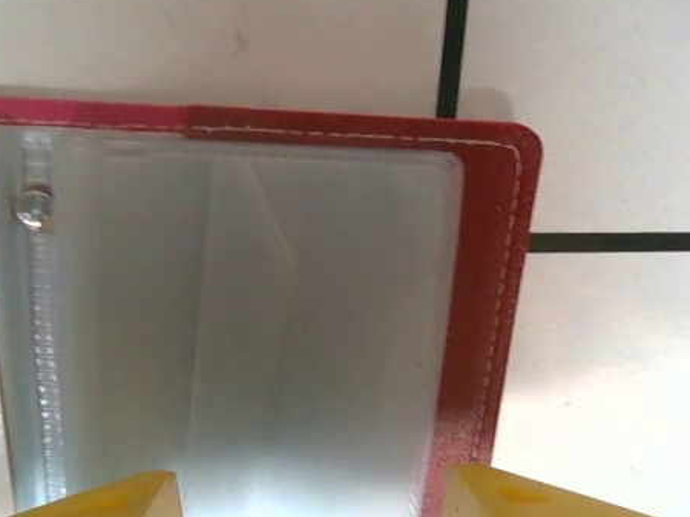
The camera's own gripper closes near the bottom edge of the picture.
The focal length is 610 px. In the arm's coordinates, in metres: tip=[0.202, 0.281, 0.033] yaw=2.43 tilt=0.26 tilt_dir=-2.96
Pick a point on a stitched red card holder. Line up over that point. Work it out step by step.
Stitched red card holder: at (483, 335)
Where the gripper would land: (296, 451)
Gap right in the image: about 0.034 m
Gap up in the image: about 0.019 m
Image right, in the arm's axes = (cos(yaw), sin(yaw)) = (cos(2.43), sin(2.43)) = (-0.757, 0.653)
Image up, in the arm's axes = (-sin(yaw), cos(yaw)) = (-0.653, -0.757)
Move = gap right * image right + gap up * image up = 0.034 * (-0.757, 0.653) + 0.019 * (-0.653, -0.757) = (-0.038, 0.008) m
New position = tip + move = (0.202, 0.281) + (-0.038, 0.008) = (0.164, 0.289) m
Distance to move = sqrt((-0.038)^2 + 0.008^2) = 0.039 m
Lined up before the move (within 0.02 m)? 0.039 >= 0.02, so no
